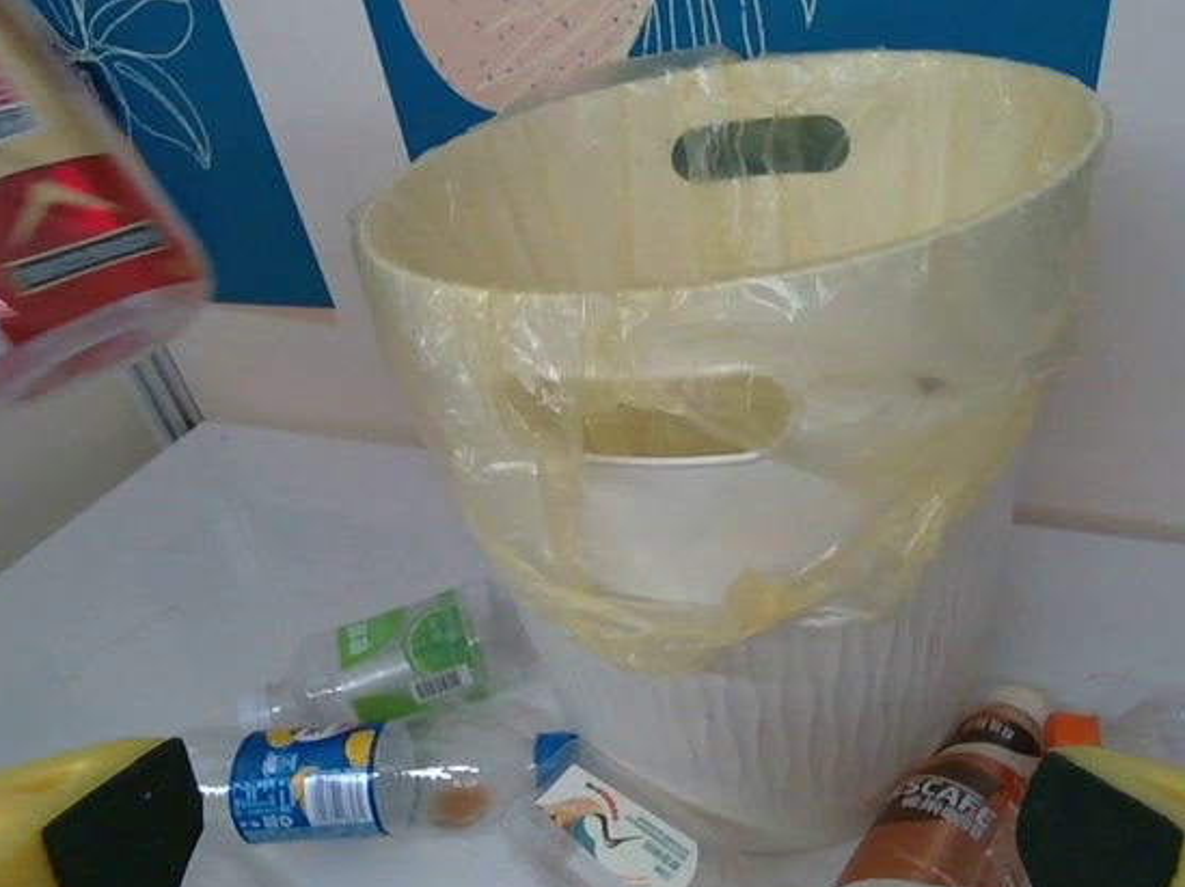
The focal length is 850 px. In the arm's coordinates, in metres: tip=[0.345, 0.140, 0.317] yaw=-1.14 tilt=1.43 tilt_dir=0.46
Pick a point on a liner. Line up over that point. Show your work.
Liner: pixel (557, 396)
Where the gripper would land: below the image
Gap right in the image ≈ -0.018 m
Gap up in the image ≈ 0.145 m
Image right, in the arm's axes = (cos(yaw), sin(yaw)) = (cos(-1.14), sin(-1.14)) = (0.418, -0.909)
Image up, in the arm's axes = (-sin(yaw), cos(yaw)) = (0.909, 0.418)
Move = gap right × image right + gap up × image up = -0.018 × (0.418, -0.909) + 0.145 × (0.909, 0.418) = (0.124, 0.077) m
New position = tip + move = (0.345, 0.140) + (0.124, 0.077) = (0.469, 0.217) m
Distance to move = √(0.124² + 0.077²) = 0.146 m
Lined up before moving (within 0.02 m)? 0.146 ≥ 0.02, so no
